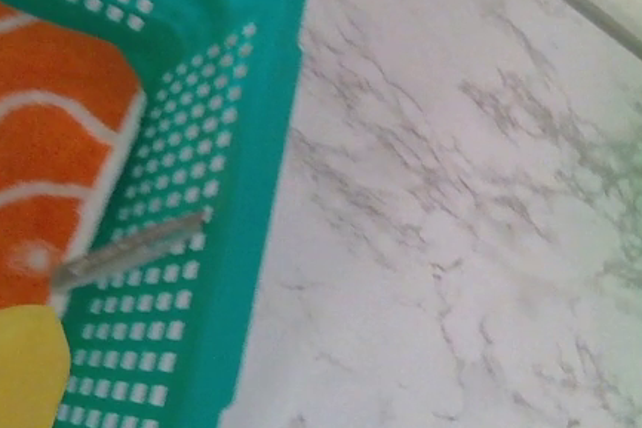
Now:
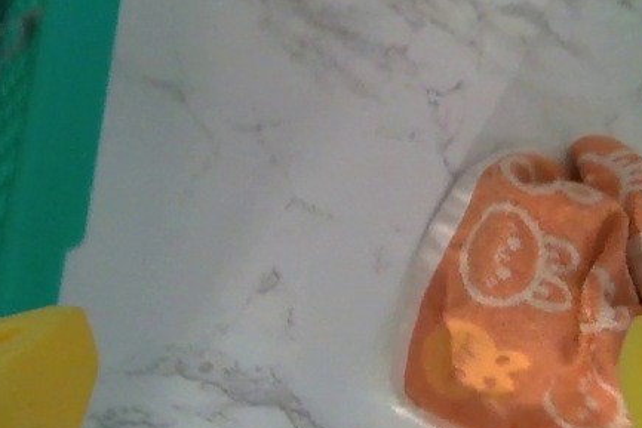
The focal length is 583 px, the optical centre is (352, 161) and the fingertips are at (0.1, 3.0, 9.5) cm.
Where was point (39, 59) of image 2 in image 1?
[222, 261]
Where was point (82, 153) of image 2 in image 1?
[237, 333]
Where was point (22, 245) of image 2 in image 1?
[194, 407]
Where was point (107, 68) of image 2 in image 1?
[259, 257]
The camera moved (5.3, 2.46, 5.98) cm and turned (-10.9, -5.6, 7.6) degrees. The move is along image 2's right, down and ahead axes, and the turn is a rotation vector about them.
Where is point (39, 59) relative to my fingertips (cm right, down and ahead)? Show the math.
In image 1: (222, 261)
Lens distortion: small
Without the rotation = (222, 261) rotated by (10.9, 5.6, -7.6) degrees = (289, 161)
Parallax in x = 289 − 39 = 250 px
Pixels from centre = 289 − 352 = -63 px
Depth = (focal length × move right − pixels from centre × move ahead) ÷ parallax = (583 × 5.3 − (-63) × 5.98) ÷ 250 = (3089.9 − (-376.74)) ÷ 250 = 3466.64 ÷ 250 = 13.9 cm
Right of the camera ≈ -7.6 cm
Down from the camera ≈ -2.5 cm
Offset = (right, down, depth) − fingertips = (-7.6, -2.5, 13.9) − (0.1, 3.0, 9.5) = (-7.7, -5.5, 4.4) cm
If I closed now, would that point be between the fingertips? no
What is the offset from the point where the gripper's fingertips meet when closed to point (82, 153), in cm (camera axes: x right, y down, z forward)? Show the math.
In image 1: (237, 333)
Lens distortion: small
Without the rotation = (237, 333) rotated by (10.9, 5.6, -7.6) degrees = (314, 226)
Parallax in x = 314 − 82 = 232 px
Pixels from centre = 314 − 352 = -38 px
Depth = (focal length × move right − pixels from centre × move ahead) ÷ parallax = (583 × 5.3 − (-38) × 5.98) ÷ 232 = (3089.9 − (-227.24)) ÷ 232 = 3317.14 ÷ 232 = 14.3 cm
Right of the camera = (x − centre x) × depth ÷ focal length = (82 − 352) × 14.3 ÷ 583 = -6.6 cm
Down from the camera = (y − centre y) × depth ÷ focal length = (153 − 161) × 14.3 ÷ 583 = -0.2 cm
Offset = (right, down, depth) − fingertips = (-6.6, -0.2, 14.3) − (0.1, 3.0, 9.5) = (-6.7, -3.2, 4.8) cm
If I closed now, would that point be between the fingertips? no
